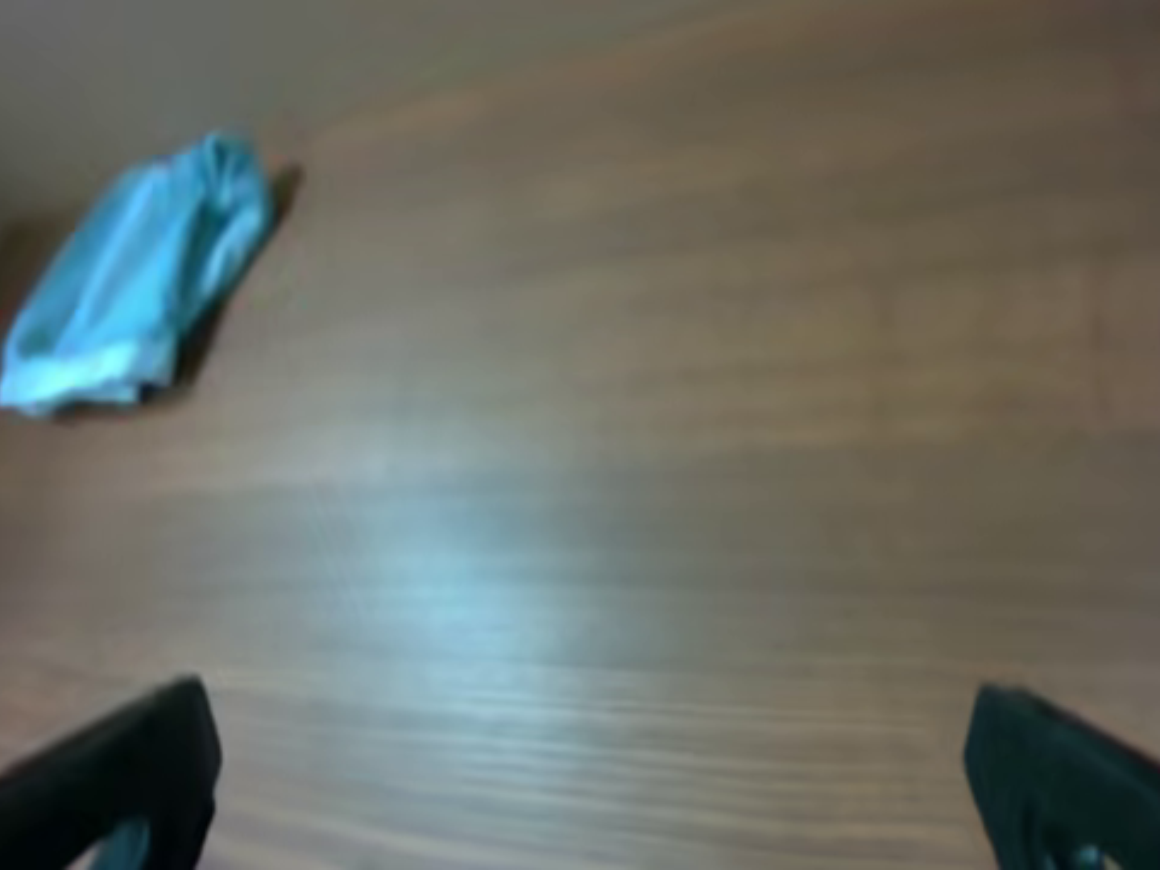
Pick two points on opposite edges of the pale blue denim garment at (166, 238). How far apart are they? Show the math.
True size ≈ 28.4 cm
Edge pixels: (53, 409), (232, 139)
Size in pixels = sqrt((232 - 53)^2 + (409 - 139)^2) = 324 px
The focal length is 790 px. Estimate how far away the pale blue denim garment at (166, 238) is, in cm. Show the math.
Depth = focal length * true size / size in pixels = 790 * 28.4 / 324 = 69.2 cm
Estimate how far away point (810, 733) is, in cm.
38.2
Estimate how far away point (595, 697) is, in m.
0.429
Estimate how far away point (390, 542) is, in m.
0.525
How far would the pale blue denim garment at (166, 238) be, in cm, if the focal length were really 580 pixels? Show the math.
Depth = focal length * true size / size in pixels = 580 * 28.4 / 324 = 50.8 cm
